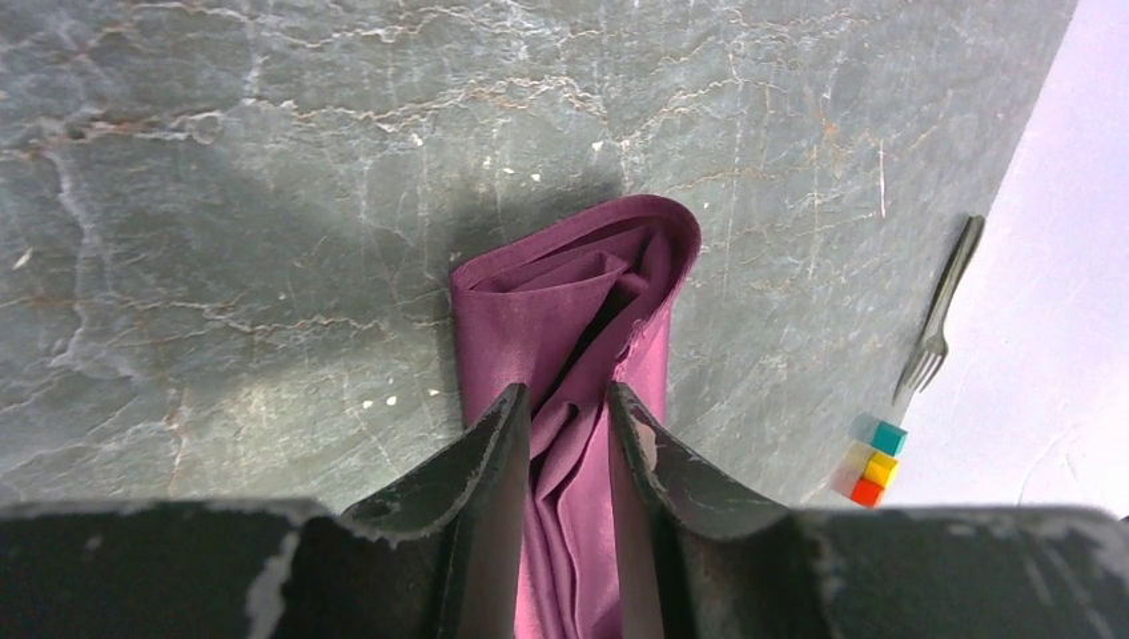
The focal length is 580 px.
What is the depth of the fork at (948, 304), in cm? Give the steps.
True size ≈ 19.1 cm
Edges: (914, 388), (984, 219)
Size in pixels = √((984 - 914)² + (388 - 219)²) = 183 px
Depth = focal length × true size / size in pixels = 580 × 19.1 / 183 = 60.5 cm
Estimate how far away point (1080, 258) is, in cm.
60.4
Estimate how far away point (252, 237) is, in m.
0.123
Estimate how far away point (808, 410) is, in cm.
43.2
